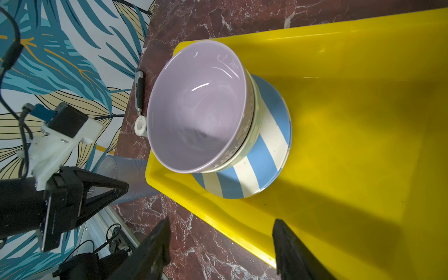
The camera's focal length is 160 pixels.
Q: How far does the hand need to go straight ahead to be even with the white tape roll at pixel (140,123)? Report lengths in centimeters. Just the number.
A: 35.6
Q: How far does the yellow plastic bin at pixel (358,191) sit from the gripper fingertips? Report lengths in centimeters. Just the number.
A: 21.2
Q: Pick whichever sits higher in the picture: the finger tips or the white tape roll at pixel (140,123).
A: the white tape roll at pixel (140,123)
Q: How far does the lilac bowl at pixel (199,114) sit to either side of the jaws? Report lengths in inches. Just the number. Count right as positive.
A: -1.1
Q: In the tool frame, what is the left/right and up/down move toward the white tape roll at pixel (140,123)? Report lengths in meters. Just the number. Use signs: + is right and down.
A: -0.218, 0.081
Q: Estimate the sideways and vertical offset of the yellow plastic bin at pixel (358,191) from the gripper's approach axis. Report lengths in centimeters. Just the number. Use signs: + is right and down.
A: 18.2, 6.4
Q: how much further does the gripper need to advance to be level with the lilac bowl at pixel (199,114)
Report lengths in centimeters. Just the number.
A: 17.4
